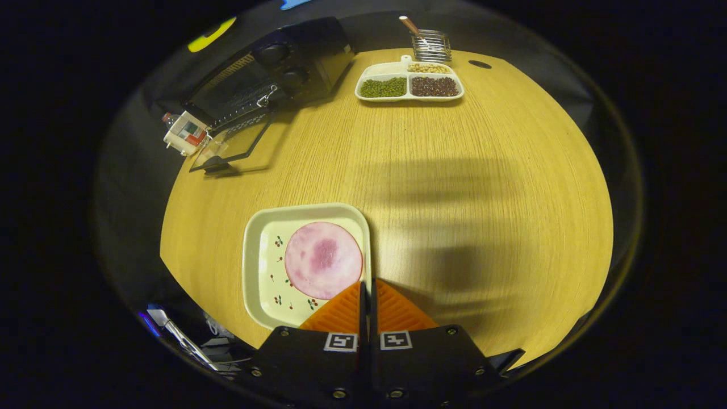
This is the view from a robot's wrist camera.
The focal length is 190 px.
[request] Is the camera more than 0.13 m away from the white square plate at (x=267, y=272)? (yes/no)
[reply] yes
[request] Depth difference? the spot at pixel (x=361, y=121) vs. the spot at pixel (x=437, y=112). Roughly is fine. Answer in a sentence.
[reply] That's about 0.03 m.
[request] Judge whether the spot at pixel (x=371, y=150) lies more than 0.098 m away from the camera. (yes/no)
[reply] yes
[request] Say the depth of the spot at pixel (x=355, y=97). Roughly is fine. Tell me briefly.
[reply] 0.23 m or so.
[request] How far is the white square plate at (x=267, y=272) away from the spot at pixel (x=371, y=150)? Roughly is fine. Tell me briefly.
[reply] 0.19 m
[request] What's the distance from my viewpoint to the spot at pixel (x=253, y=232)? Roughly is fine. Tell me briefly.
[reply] About 0.18 m from the camera.
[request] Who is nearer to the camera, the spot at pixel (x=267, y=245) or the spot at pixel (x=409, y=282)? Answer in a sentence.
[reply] The spot at pixel (x=409, y=282) sits closer.
